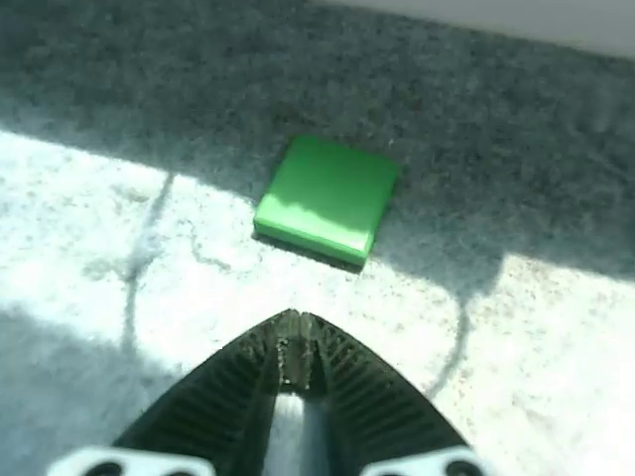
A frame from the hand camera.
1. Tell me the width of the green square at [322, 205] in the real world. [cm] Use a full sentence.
The breadth of the green square at [322, 205] is about 3.5 centimetres.
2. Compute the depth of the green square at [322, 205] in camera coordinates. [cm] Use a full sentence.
The distance between the lens and the green square at [322, 205] is 13.4 centimetres.
